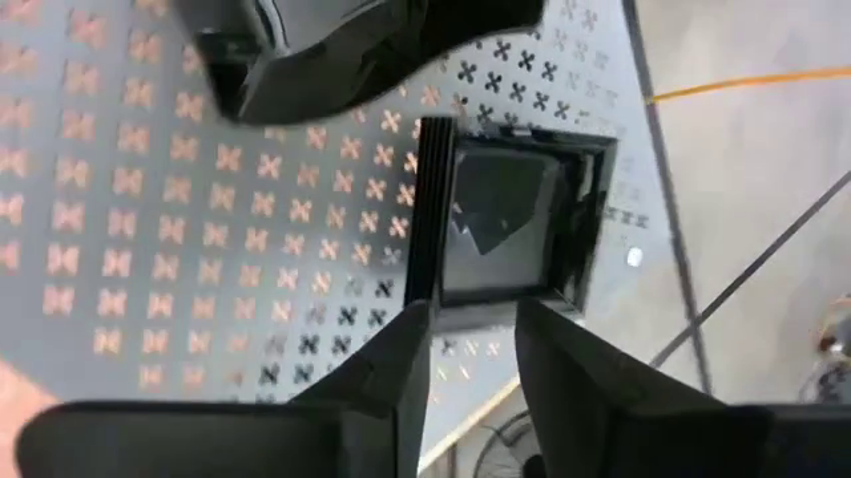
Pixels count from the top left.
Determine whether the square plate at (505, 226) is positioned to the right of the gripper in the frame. yes
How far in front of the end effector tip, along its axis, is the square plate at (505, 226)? Around 1.9 inches forward.
